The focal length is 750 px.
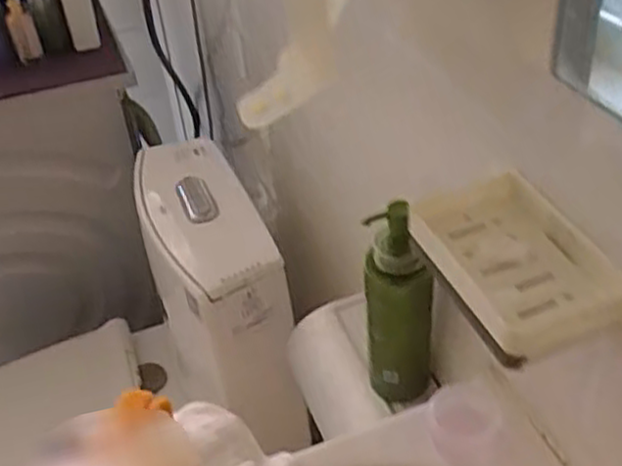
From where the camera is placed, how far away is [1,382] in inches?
54.44

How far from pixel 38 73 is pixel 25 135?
12.2 cm

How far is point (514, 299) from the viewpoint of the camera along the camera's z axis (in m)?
0.463

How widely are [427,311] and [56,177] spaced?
792 mm

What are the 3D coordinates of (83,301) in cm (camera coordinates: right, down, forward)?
(-41.6, 12.5, 139.2)

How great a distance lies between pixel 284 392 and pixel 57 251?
1.811ft

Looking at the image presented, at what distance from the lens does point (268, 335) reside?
1.014m

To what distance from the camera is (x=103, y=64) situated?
1.143 m

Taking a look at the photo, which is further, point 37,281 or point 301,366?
point 37,281

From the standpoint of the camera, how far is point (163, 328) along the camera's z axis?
143.7 cm

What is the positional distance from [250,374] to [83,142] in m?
0.501

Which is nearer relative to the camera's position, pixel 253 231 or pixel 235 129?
pixel 253 231

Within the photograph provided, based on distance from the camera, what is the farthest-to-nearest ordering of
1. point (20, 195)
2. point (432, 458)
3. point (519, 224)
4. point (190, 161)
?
point (20, 195)
point (190, 161)
point (432, 458)
point (519, 224)

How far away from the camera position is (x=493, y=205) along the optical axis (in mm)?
528

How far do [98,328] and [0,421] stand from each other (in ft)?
0.832

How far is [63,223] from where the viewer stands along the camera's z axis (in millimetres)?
1345

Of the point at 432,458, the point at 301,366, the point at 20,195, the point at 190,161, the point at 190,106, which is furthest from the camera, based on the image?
the point at 190,106

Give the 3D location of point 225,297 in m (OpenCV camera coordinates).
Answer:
(-0.106, 0.080, 0.946)

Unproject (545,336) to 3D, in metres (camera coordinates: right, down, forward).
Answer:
(0.140, 0.062, 0.447)

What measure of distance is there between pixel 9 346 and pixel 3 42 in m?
0.545

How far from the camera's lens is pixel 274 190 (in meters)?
2.047

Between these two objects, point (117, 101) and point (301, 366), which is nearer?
point (301, 366)

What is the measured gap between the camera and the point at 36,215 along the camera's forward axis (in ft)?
4.333
